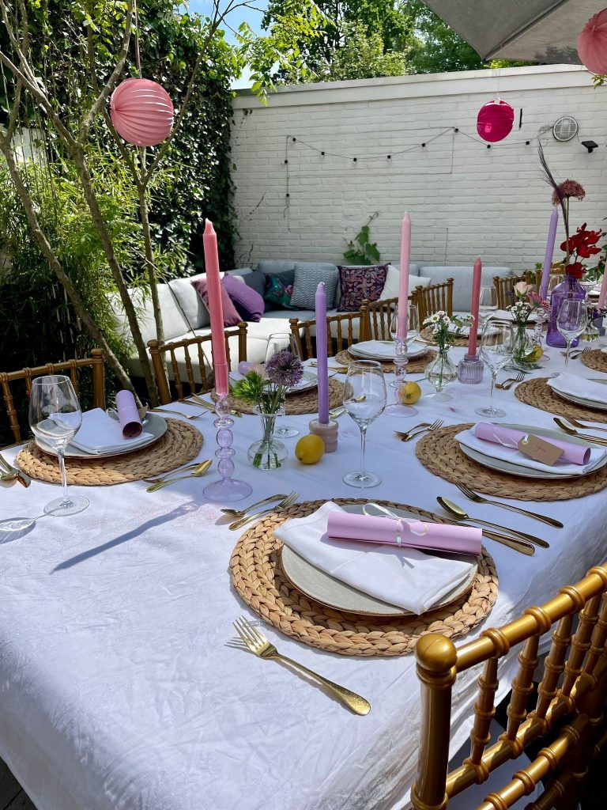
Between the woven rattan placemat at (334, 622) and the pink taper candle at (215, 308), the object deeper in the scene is the pink taper candle.
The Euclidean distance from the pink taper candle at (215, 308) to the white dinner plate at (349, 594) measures 51.6 centimetres.
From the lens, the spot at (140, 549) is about 121.0 centimetres away.
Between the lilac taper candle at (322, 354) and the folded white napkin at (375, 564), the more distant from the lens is the lilac taper candle.
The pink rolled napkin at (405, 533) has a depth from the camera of 114.8 centimetres.
